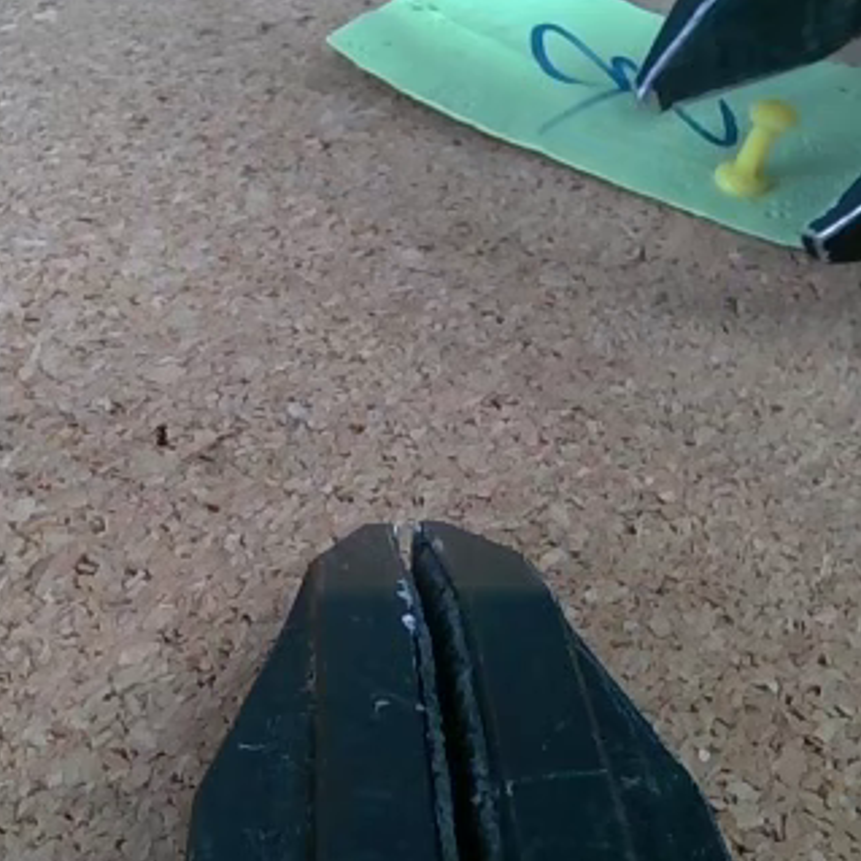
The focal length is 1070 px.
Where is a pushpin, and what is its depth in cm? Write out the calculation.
Location: (754, 144)
Endpoints: (733, 195), (788, 105)
Apparent size = √((788 - 733)² + (195 - 105)²) = 105 px
Physical size ≈ 1.5 cm
Distance from the camera = focal length · physical size / apparent size = 1070 · 1.5 / 105 = 15.3 cm
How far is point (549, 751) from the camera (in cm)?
6.6
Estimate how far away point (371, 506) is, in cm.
11.7
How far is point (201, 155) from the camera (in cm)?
15.7
